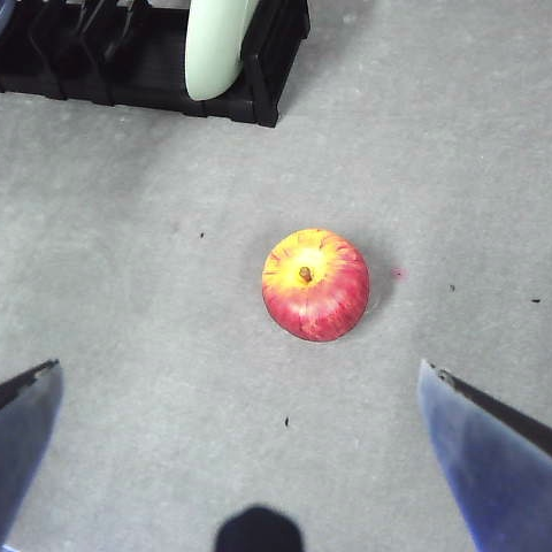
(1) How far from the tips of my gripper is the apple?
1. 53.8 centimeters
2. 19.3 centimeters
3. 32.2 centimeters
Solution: 2.
